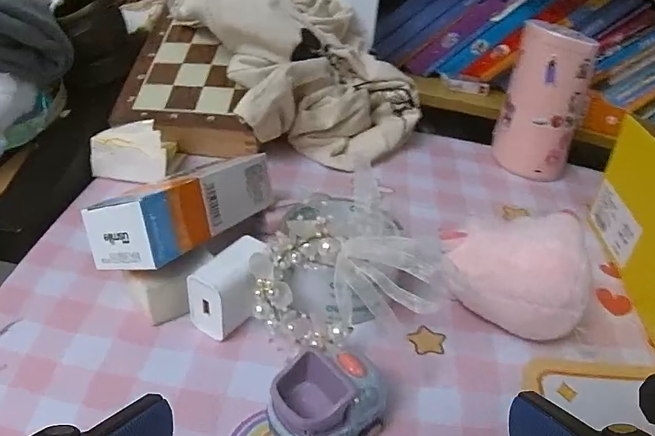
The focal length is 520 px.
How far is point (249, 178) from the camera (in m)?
0.364
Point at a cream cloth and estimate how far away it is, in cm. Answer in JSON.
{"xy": [343, 106], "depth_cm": 48.1}
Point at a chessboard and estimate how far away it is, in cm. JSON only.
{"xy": [176, 85], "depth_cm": 46.1}
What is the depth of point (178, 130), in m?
0.447
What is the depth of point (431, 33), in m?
0.597
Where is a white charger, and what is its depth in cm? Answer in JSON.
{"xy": [219, 289], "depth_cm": 28.3}
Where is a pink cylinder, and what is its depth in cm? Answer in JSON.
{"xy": [548, 91], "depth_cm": 47.2}
